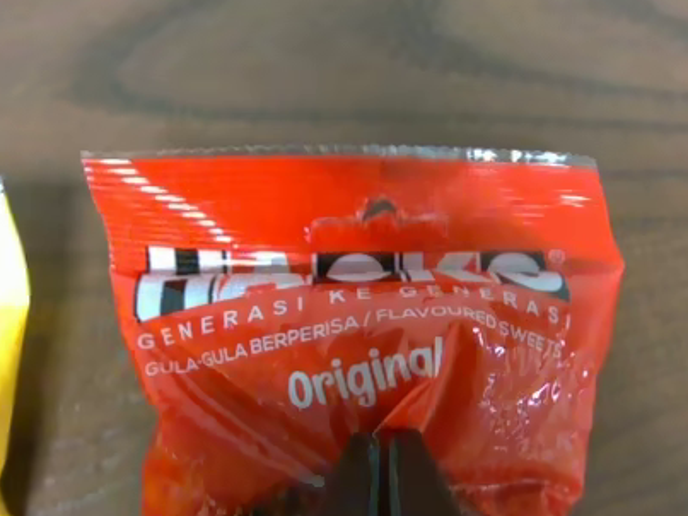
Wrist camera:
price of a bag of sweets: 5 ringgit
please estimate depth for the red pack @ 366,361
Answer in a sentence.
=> The distance from the camera to the red pack @ 366,361 is 4.1 inches.
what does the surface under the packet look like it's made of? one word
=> wood
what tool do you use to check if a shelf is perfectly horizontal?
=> a spirit level
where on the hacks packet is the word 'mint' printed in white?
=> it doesn't say mint, the white word on the packet is 'original'.
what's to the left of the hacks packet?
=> there's something yellow to the left of it, only partly in view.
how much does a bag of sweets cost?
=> 5 ringgit
